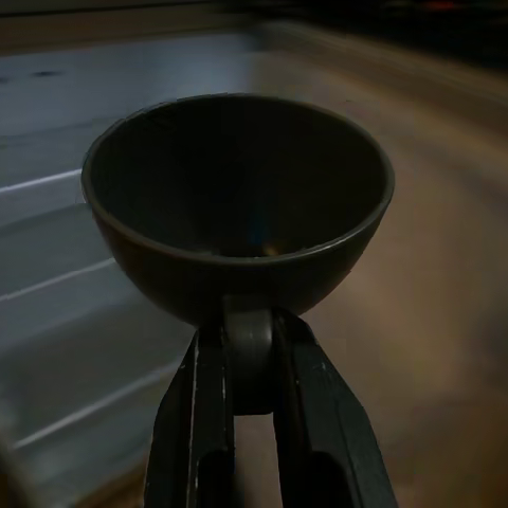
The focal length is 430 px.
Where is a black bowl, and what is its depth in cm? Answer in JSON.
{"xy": [221, 196], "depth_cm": 17.1}
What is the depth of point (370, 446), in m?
0.07
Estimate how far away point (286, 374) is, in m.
0.08
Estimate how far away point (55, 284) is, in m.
0.51
